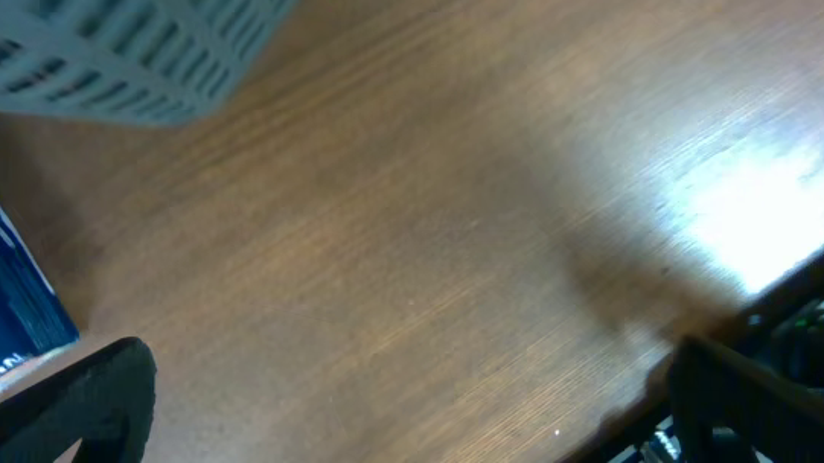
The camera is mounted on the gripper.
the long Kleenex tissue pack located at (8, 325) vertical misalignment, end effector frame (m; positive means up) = -0.130
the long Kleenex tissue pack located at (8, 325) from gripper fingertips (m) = 0.325
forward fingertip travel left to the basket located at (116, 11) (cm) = 11.3
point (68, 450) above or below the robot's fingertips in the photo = below
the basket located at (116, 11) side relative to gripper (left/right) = left
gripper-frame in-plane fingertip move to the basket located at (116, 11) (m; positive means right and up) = (-0.111, 0.053)
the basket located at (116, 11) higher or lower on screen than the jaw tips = higher
